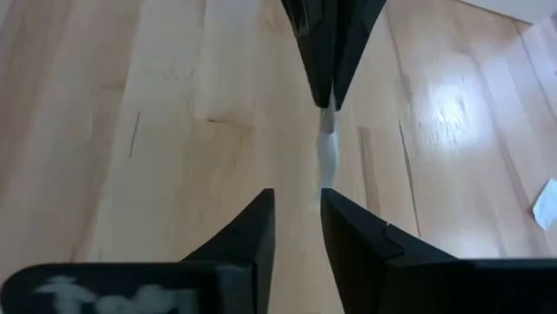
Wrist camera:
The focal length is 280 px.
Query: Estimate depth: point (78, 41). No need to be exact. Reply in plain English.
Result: It's roughly 19 cm from the lens.
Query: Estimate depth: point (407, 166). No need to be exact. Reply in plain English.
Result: It's roughly 24 cm from the lens.
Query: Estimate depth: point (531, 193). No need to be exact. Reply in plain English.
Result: It's roughly 27 cm from the lens.
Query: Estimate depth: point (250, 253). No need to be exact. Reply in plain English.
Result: It's roughly 6 cm from the lens.
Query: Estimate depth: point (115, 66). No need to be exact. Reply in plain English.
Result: It's roughly 19 cm from the lens.
